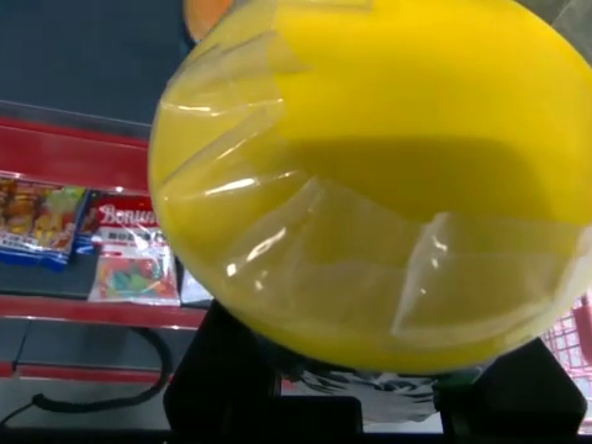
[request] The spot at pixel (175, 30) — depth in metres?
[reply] 0.312
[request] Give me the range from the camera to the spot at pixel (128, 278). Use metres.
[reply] 0.611
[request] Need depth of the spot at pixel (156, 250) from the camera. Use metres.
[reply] 0.620
